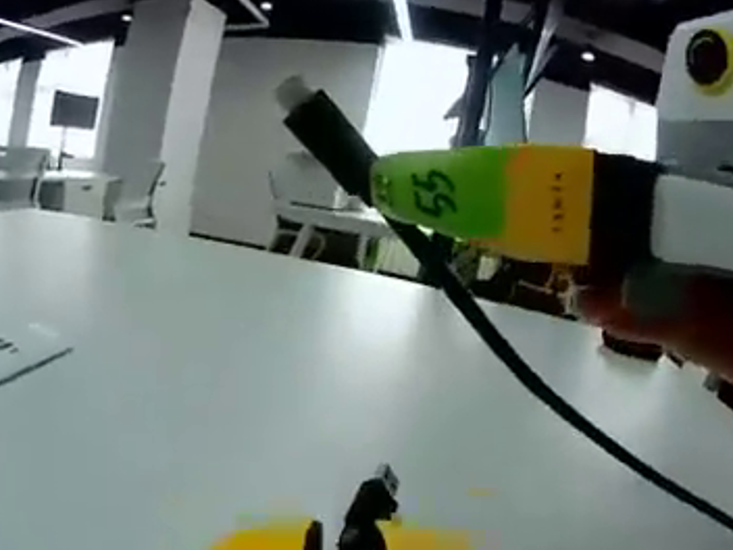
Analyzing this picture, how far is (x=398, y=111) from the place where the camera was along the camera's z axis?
4572mm

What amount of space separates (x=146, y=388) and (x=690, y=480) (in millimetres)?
336

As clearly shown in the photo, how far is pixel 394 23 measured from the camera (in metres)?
4.18

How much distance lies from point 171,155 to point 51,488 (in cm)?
417.5

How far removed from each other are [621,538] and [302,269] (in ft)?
1.64

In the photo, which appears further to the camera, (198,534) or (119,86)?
(119,86)

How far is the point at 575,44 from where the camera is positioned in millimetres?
3581

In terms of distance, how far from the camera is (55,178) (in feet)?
6.93

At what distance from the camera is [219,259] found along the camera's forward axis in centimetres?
55.3

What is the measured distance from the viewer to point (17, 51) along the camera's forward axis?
167.42 inches

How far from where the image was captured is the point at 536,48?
28.38 inches

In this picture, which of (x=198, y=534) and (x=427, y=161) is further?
(x=198, y=534)

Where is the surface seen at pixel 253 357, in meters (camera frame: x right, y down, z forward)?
(-0.074, 0.053, 0.277)

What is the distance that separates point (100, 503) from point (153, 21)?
14.837 ft

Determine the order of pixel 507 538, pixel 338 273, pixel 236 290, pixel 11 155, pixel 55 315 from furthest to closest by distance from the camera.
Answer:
pixel 11 155 > pixel 338 273 > pixel 236 290 > pixel 55 315 > pixel 507 538

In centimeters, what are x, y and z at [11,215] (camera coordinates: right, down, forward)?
(-64.4, -12.4, 60.7)

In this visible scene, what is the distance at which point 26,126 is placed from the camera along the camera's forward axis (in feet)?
15.21

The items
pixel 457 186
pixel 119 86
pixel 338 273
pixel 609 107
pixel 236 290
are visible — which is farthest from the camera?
pixel 609 107

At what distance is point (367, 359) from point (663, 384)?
0.34 m

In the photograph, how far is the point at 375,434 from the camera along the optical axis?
0.712 ft

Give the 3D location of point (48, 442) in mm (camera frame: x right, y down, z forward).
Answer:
(-134, 69, 140)

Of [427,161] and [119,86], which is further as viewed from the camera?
[119,86]

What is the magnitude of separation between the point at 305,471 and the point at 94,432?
9.7 centimetres
